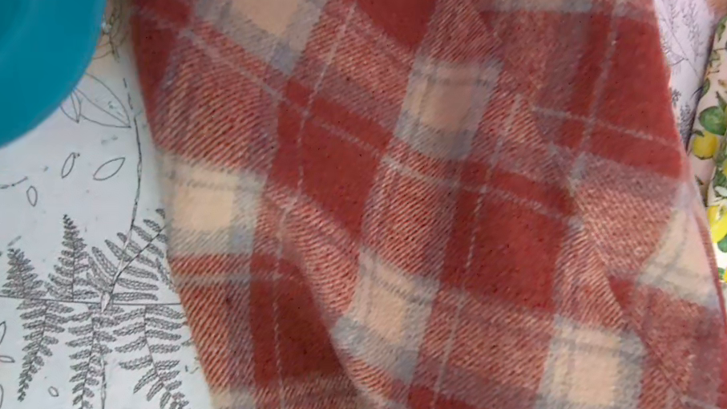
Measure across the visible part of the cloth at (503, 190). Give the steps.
Physical size ≈ 20.8 cm
Opposite edges: (172, 270), (683, 147)
Size in the image = √((683 − 172)² + (270 − 147)²) = 526 px
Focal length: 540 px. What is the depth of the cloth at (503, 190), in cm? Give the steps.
Distance from the camera = focal length × physical size / size in the image = 540 × 20.8 / 526 = 21.4 cm
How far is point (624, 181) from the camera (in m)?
0.216
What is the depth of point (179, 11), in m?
0.204
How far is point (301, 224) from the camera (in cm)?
22.1
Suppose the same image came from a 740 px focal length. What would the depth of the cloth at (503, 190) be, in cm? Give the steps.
Distance from the camera = focal length × physical size / size in the image = 740 × 20.8 / 526 = 29.3 cm
